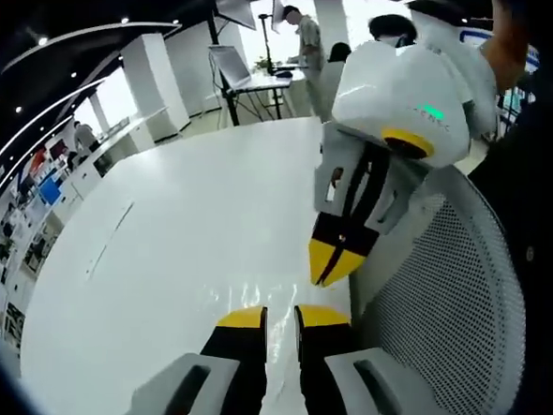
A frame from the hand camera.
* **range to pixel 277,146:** 55.4cm.
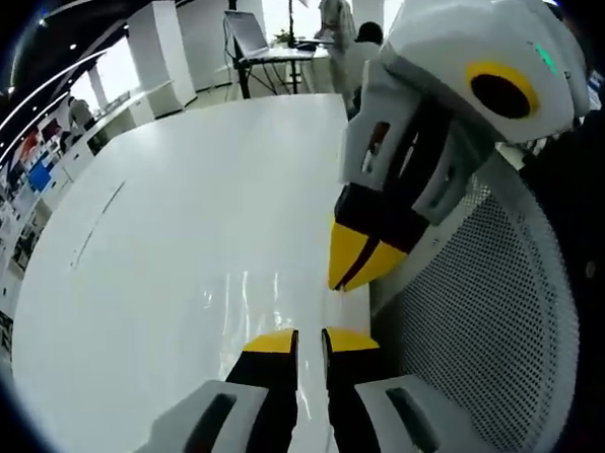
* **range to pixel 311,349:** 18.5cm.
